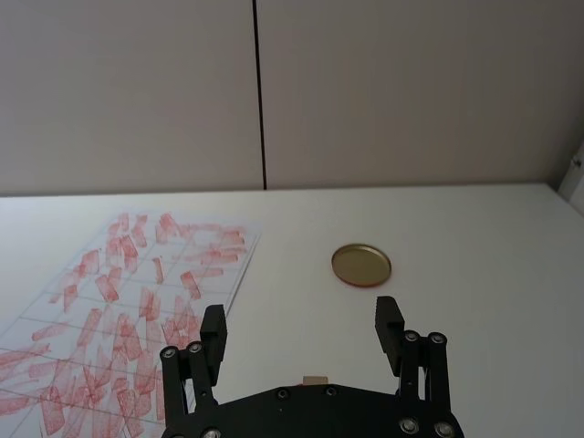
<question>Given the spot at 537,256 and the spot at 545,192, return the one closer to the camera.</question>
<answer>the spot at 537,256</answer>
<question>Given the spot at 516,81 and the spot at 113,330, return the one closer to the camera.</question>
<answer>the spot at 113,330</answer>
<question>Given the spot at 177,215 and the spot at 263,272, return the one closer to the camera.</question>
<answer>the spot at 263,272</answer>
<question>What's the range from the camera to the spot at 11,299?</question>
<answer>36.4 cm</answer>
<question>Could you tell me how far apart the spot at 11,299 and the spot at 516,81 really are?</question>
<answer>63.3 cm</answer>
